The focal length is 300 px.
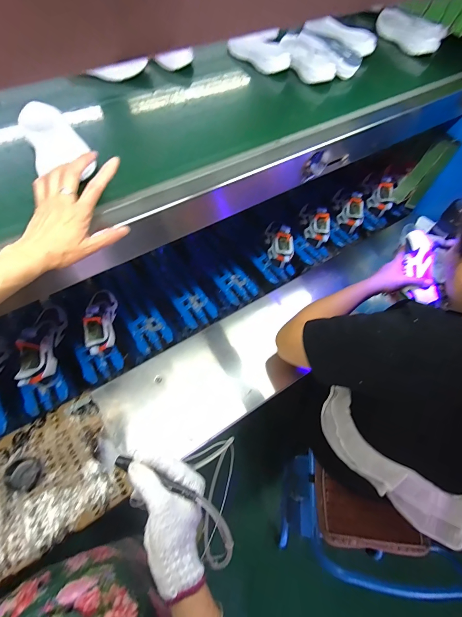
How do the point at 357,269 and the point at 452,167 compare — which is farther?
the point at 357,269

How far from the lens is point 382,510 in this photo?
0.800 meters

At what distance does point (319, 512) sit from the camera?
2.628 ft

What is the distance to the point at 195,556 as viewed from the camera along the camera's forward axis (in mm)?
348

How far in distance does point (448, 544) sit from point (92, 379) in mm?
818

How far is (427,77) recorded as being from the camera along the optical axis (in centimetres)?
77.0

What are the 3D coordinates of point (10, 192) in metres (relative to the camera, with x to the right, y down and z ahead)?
(-0.334, -0.176, 0.459)

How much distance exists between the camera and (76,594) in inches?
13.56

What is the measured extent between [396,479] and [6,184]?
81.8 centimetres

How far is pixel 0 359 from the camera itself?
0.723m

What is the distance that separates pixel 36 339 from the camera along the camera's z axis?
27.15 inches

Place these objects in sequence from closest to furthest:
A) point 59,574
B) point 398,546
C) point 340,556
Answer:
point 59,574, point 398,546, point 340,556

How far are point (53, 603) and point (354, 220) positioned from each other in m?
1.055

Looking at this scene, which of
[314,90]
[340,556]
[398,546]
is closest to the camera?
[314,90]

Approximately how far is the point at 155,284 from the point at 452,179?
0.934 metres

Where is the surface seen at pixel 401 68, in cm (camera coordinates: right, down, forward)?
(43.5, -61.2, 77.2)

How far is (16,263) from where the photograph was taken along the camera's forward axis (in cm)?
35.9

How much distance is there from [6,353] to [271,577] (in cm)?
112.2

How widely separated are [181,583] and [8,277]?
391 mm

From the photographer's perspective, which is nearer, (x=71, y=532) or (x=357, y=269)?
(x=71, y=532)

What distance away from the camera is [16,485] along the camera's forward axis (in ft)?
1.883

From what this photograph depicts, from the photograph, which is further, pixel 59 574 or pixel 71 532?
pixel 71 532

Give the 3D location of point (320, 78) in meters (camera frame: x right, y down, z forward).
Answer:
(0.195, -0.501, 0.658)
